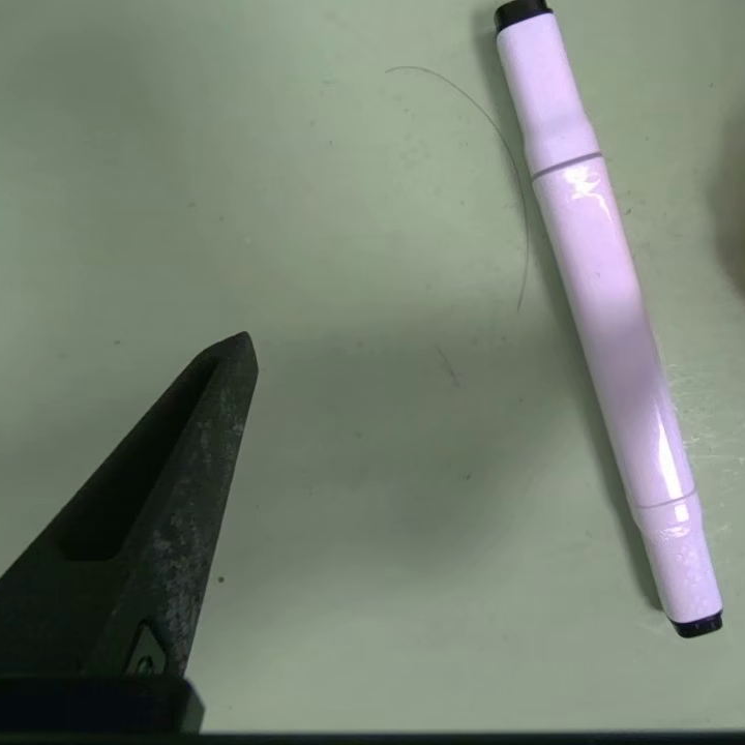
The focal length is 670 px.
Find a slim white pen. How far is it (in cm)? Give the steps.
Location: (605, 310)
Endpoints: (575, 326), (644, 307)
Size in the image = √((644 − 575)² + (326 − 307)²) = 72 px
Physical size ≈ 1.6 cm
Distance from the camera = focal length × physical size / size in the image = 670 × 1.6 / 72 = 14.9 cm
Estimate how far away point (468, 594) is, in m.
0.17
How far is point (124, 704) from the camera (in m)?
0.06
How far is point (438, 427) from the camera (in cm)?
16.8
